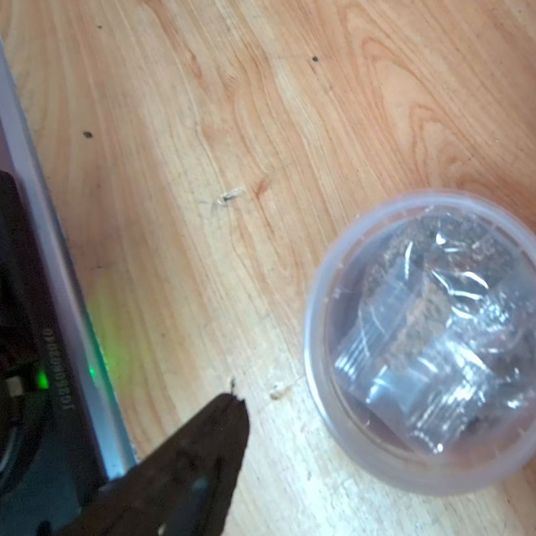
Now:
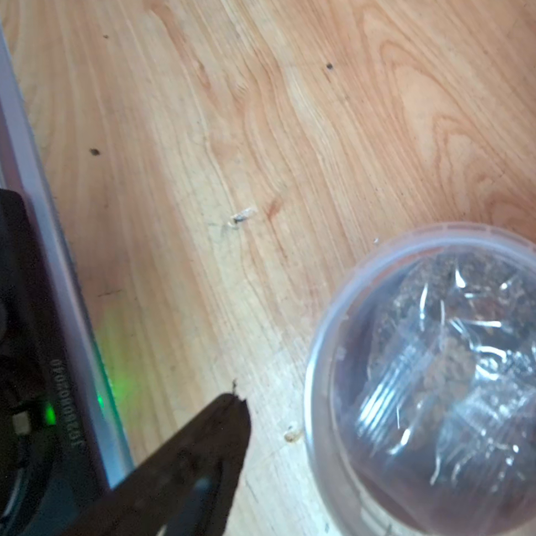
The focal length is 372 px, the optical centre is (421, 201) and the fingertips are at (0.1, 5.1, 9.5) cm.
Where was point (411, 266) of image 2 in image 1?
[398, 225]
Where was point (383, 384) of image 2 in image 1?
[371, 322]
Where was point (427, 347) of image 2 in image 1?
[410, 292]
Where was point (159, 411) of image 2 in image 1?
[150, 375]
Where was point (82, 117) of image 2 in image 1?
[75, 102]
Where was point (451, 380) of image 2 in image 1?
[430, 318]
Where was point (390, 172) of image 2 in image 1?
[371, 155]
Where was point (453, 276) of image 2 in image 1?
[434, 235]
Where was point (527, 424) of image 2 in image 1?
[492, 355]
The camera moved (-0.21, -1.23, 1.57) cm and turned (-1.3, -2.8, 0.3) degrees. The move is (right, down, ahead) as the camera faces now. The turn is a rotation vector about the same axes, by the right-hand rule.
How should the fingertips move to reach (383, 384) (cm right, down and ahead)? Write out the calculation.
Same point in image 1: (371, 322)
Lens distortion: small
Corrected for the turn = (371, 322) rotated by (1.3, 2.8, -0.3) degrees = (390, 312)
Parallax in y = 312 - 384 = -72 px
Pixels from centre = 312 - 201 = 111 px
Depth = (focal length * move down - pixels from centre * move ahead) / parallax = (372 * (-1.23) - 111 * 1.57) / (-72) = (-457.56 - 174.27) / (-72) = -631.83 / (-72) = 8.8 cm
Right of the camera ≈ -0.9 cm
Down from the camera ≈ 4.0 cm
Offset = (right, down, depth) - fingertips = (-0.9, 4.0, 8.8) - (0.1, 5.1, 9.5) = (-1.0, -1.1, -0.7) cm
Between the fingers? maybe
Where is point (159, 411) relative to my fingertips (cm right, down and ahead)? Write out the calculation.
Same point in image 1: (150, 375)
Lens distortion: small
Corrected for the turn = (150, 375) rotated by (1.3, 2.8, -0.3) degrees = (180, 361)
Parallax in y = 361 - 411 = -50 px
Pixels from centre = 361 - 201 = 160 px
Depth = (focal length * move down - pixels from centre * move ahead) / parallax = (372 * (-1.23) - 160 * 1.57) / (-50) = (-457.56 - 251.2) / (-50) = -708.76 / (-50) = 14.2 cm
Right of the camera ≈ -10.0 cm
Down from the camera ≈ 7.5 cm
Offset = (right, down, depth) - fingertips = (-10.0, 7.5, 14.2) - (0.1, 5.1, 9.5) = (-10.1, 2.4, 4.7) cm
Between the fingers? no
